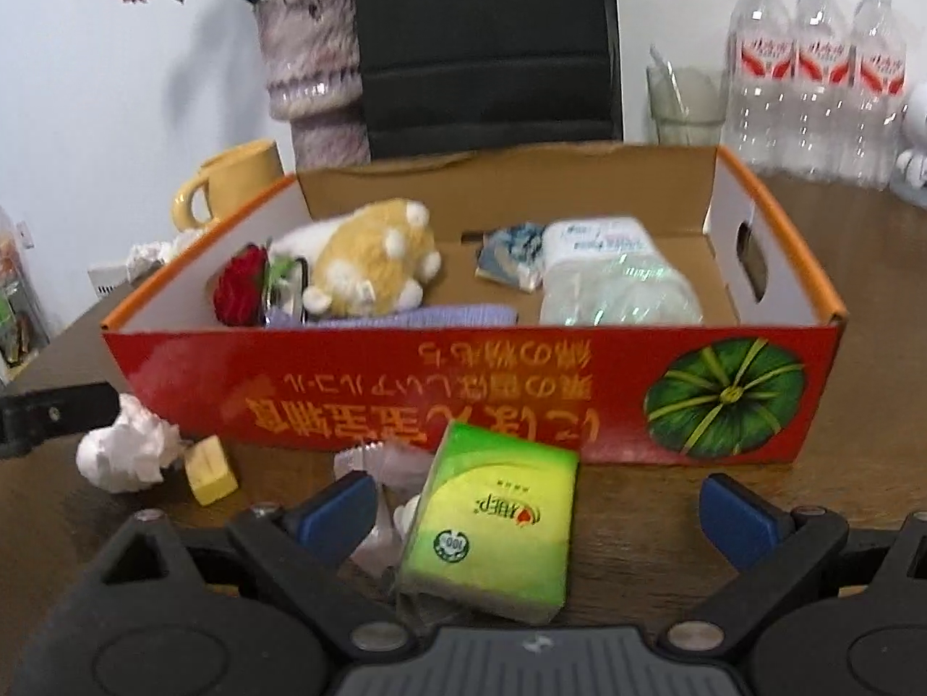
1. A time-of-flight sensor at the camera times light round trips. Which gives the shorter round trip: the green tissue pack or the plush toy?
the green tissue pack
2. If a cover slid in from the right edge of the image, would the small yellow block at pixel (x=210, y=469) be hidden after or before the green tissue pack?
after
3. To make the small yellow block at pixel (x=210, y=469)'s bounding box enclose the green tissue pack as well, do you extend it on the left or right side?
right
